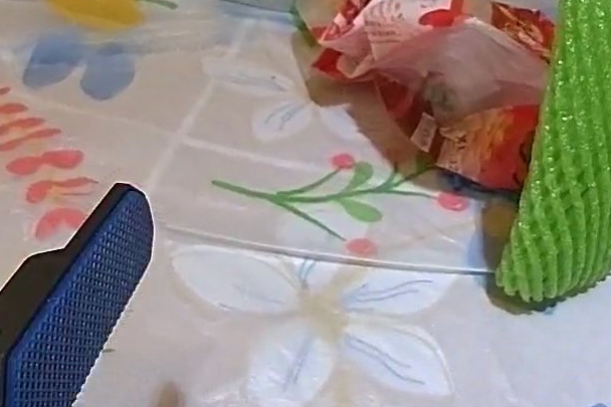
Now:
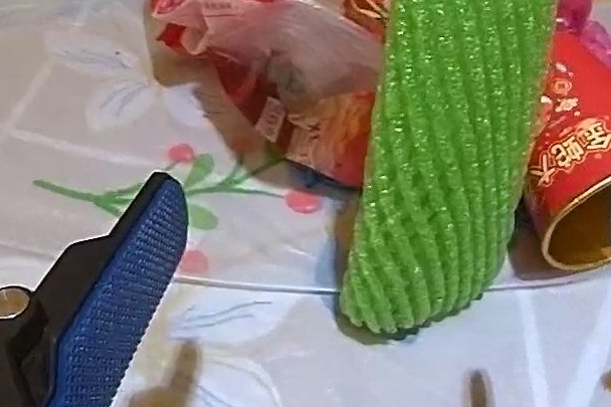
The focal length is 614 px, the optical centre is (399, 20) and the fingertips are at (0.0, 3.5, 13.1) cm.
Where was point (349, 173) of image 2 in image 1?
[492, 177]
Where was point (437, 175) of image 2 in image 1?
[591, 155]
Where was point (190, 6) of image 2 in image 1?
[356, 34]
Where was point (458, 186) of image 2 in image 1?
[605, 166]
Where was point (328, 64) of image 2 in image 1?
[479, 83]
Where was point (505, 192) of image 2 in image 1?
out of view
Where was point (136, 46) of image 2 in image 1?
[289, 72]
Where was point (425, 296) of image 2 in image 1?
[569, 266]
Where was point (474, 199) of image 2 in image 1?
out of view
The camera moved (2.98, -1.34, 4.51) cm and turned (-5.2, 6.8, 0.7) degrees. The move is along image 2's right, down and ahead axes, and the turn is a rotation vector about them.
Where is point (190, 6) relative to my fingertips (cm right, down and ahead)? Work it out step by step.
In image 1: (356, 34)
Lens distortion: too large to triangulate
Depth ≈ 23.5 cm
Right of the camera ≈ -8.3 cm
Down from the camera ≈ -0.5 cm
From the fingertips = (right, down, depth) - fingertips = (-8.3, -0.5, 23.5) - (0.0, 3.5, 13.1) = (-8.3, -4.0, 10.4) cm
Between the fingers? no
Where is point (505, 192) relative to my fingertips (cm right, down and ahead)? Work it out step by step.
In image 1: out of view, so can't triangulate
Depth ≈ 16.6 cm
Right of the camera ≈ 3.0 cm
Down from the camera ≈ 4.8 cm
From the fingertips = (right, down, depth) - fingertips = (3.0, 4.8, 16.6) - (0.0, 3.5, 13.1) = (3.0, 1.3, 3.5) cm
Between the fingers? no
